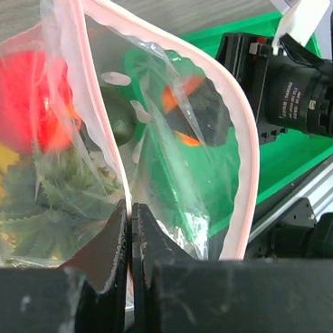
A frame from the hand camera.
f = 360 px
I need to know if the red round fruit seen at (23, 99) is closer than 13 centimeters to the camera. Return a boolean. False
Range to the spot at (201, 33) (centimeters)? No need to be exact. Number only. 49
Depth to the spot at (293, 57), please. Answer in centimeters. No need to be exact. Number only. 31
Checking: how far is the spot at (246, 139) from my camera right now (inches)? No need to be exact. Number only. 8
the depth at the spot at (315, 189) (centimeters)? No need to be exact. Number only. 68
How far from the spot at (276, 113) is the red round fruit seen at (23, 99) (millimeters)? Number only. 212
